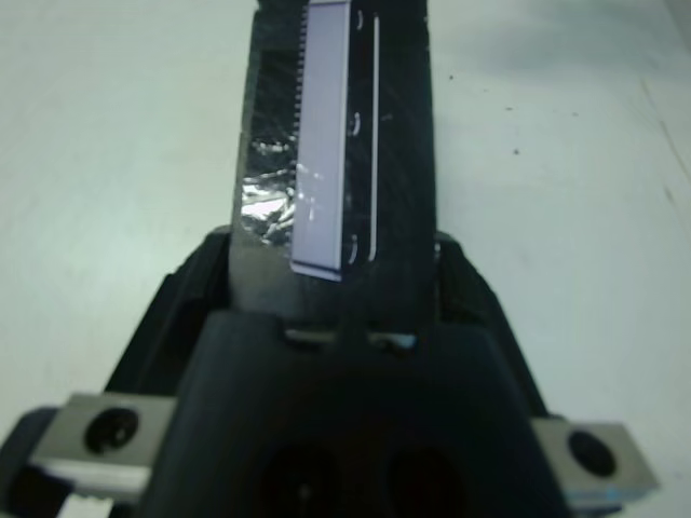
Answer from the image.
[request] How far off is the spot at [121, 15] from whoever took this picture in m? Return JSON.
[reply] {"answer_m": 0.145}
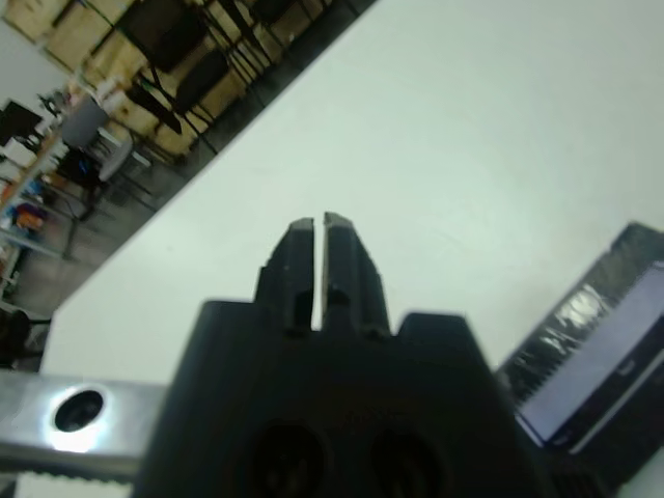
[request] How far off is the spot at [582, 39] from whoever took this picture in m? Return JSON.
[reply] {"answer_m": 0.211}
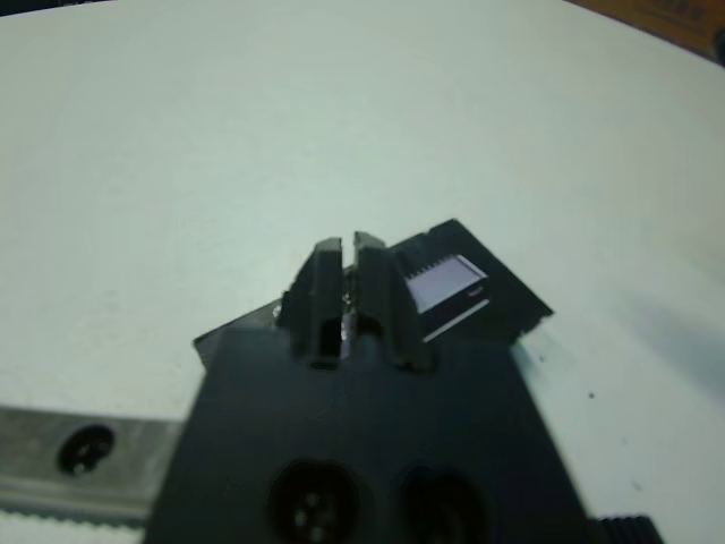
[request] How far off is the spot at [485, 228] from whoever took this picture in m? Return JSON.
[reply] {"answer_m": 0.181}
